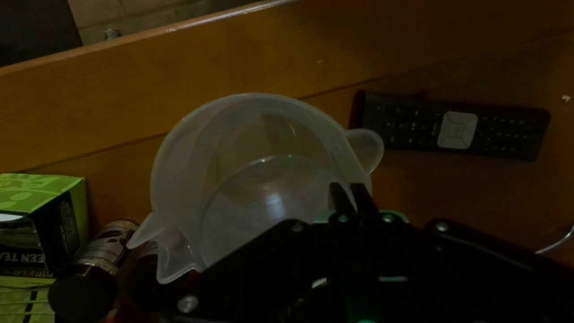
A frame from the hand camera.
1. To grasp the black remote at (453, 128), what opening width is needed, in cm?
Approximately 4.4 centimeters.
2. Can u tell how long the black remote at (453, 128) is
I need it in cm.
Approximately 18.6 centimeters.
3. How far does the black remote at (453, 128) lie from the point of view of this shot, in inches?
Approximately 11.7 inches.
